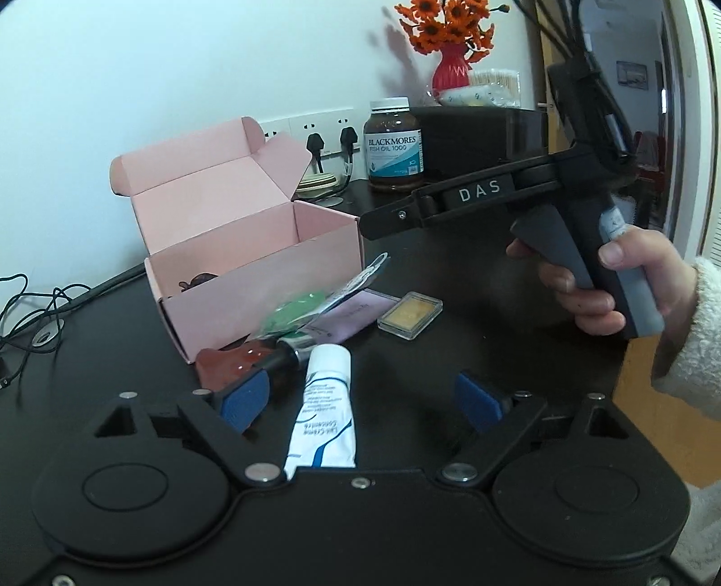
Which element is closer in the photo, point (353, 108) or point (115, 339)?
point (115, 339)

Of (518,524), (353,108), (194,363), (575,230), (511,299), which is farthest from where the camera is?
(353,108)

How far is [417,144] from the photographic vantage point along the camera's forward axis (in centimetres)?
51.5

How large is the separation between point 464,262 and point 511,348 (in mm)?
128

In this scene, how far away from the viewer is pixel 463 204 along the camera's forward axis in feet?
0.50

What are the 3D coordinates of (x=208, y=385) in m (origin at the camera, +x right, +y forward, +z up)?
(-0.094, 0.187, -0.056)

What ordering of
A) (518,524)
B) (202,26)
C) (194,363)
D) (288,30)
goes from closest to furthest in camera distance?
(518,524) < (194,363) < (202,26) < (288,30)

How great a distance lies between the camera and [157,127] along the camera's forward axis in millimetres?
404

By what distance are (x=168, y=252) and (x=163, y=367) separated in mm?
123

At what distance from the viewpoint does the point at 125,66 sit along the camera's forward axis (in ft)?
1.07

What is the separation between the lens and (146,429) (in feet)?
0.23

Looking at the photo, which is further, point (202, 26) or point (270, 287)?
point (202, 26)

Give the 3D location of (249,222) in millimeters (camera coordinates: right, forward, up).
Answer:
(-117, 336, 75)

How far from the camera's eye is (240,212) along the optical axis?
1.109 ft

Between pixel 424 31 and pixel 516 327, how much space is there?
0.67 metres

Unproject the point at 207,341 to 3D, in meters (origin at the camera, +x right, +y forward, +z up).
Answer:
(-0.115, 0.234, -0.035)

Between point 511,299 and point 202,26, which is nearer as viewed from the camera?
point 511,299

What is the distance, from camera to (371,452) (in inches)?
6.09

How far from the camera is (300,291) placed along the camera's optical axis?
0.27 m

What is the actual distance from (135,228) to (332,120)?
421 mm

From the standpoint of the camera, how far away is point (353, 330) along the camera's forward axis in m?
0.23

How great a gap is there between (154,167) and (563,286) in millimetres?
431

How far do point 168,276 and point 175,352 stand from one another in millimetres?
95
